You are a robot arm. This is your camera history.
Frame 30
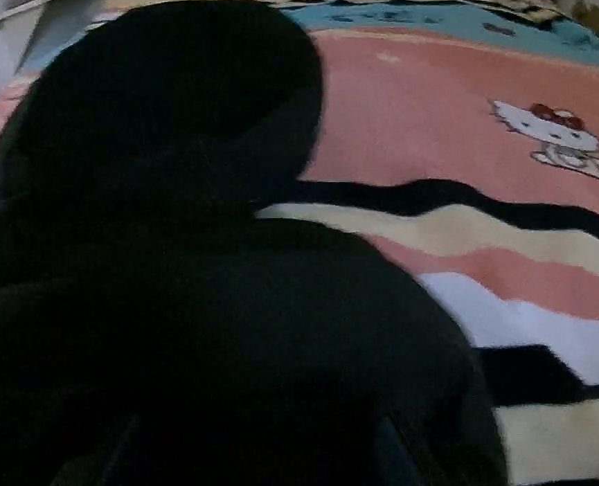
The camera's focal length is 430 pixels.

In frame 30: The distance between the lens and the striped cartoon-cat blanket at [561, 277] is 10.5 inches.
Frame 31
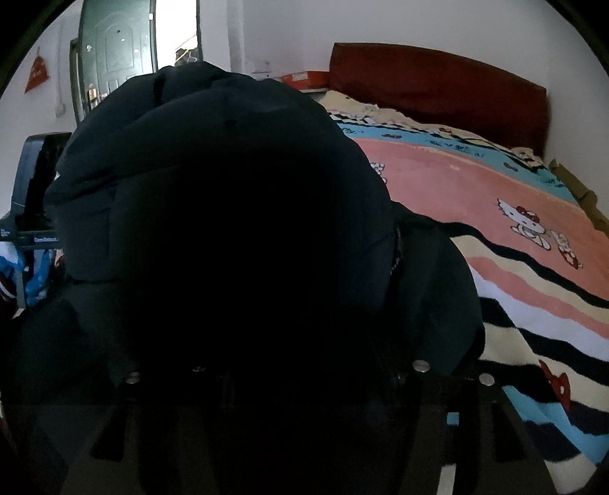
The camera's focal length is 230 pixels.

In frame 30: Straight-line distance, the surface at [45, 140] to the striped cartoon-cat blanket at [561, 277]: 15.7 inches.
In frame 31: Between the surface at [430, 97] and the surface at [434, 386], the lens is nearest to the surface at [434, 386].
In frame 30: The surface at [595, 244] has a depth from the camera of 11.7 inches.
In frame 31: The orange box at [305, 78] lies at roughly 46.9 inches from the camera.
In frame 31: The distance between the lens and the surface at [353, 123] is 39.9 inches.
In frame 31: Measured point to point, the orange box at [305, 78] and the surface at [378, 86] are 18.7 inches apart.
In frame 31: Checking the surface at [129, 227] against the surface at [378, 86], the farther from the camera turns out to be the surface at [378, 86].
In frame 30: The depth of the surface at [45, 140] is 11.2 inches.
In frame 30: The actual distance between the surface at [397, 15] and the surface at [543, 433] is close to 37.1 inches.
